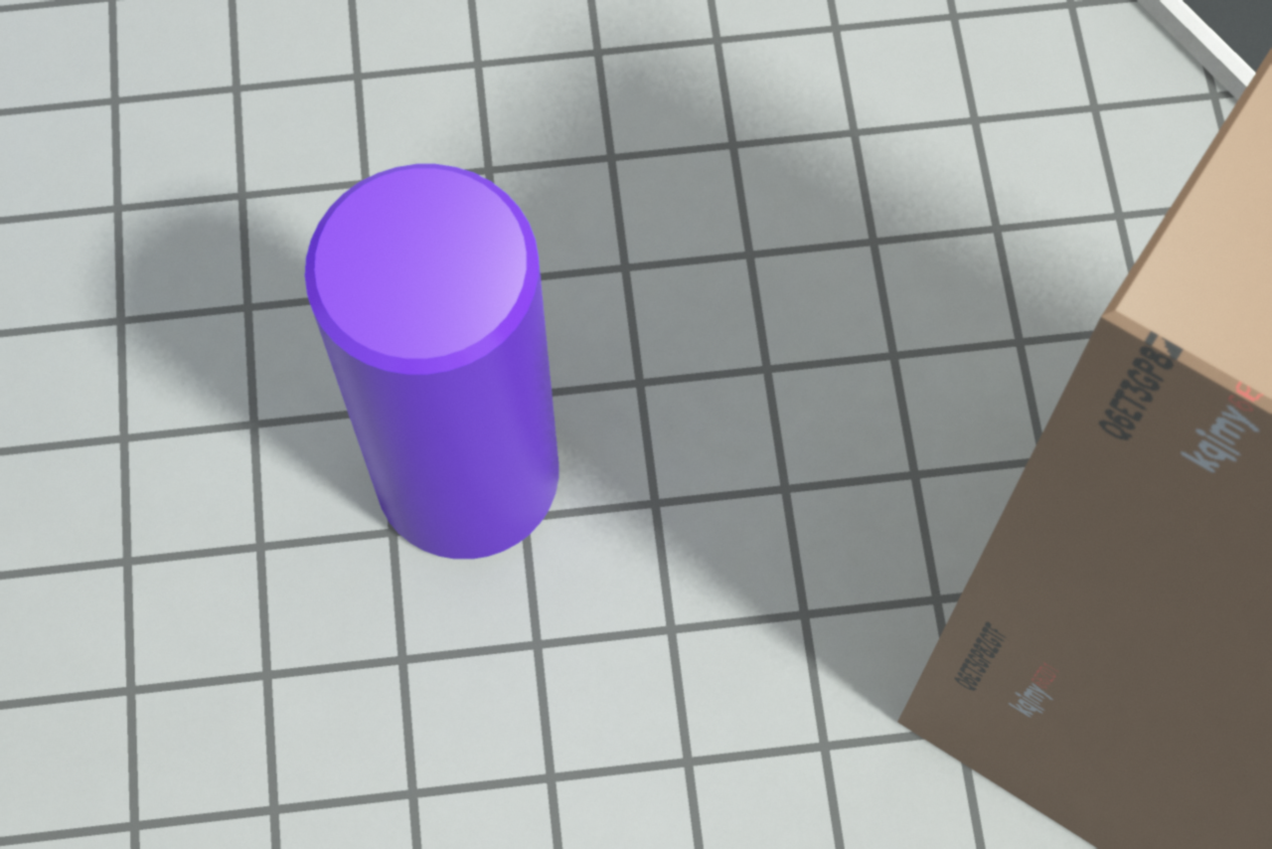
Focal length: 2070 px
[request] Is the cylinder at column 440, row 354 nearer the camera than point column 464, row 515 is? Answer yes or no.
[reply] Yes.
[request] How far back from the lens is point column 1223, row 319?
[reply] Around 7.0 in.
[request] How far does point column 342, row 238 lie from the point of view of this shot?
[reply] Around 10.3 in.
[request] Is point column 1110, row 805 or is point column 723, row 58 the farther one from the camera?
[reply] Point column 723, row 58.
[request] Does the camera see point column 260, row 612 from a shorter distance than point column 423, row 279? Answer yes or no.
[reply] No.
